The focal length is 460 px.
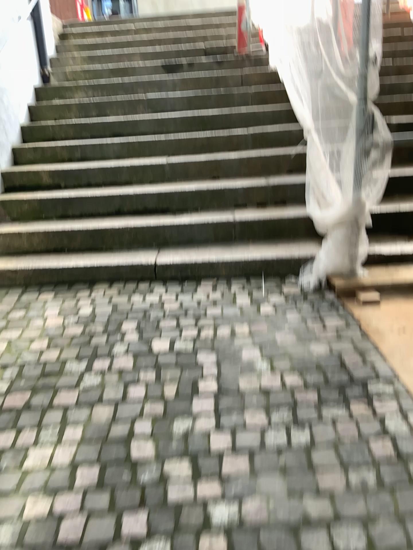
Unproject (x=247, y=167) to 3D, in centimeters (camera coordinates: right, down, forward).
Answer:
(34, -82, 368)

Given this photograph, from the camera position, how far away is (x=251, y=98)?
437 centimetres

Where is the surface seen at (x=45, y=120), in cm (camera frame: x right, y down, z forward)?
(-150, -139, 428)

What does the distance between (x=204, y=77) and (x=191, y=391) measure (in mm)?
3828

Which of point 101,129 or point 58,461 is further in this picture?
point 101,129

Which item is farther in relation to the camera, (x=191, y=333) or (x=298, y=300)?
(x=298, y=300)

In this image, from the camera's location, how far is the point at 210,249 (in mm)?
3055

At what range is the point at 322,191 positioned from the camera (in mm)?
3125

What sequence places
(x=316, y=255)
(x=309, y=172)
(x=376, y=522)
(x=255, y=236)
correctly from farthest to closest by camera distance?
(x=309, y=172) → (x=255, y=236) → (x=316, y=255) → (x=376, y=522)

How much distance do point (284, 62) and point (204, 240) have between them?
2.00 meters

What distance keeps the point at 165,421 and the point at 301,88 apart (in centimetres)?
289

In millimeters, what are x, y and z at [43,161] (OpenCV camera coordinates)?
(-1374, -913, 3873)

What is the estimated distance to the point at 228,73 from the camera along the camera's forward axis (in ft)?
15.9

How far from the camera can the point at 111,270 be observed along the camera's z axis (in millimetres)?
3002

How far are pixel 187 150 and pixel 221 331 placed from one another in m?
2.07

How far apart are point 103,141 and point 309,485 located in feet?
11.1

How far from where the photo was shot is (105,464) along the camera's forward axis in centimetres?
164

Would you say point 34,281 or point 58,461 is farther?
point 34,281

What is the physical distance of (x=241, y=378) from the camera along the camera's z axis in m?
2.01

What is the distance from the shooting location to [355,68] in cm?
239

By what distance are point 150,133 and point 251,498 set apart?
11.1ft

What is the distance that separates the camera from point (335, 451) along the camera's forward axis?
1.63m

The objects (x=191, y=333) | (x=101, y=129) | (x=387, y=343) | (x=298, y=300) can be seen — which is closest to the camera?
(x=387, y=343)
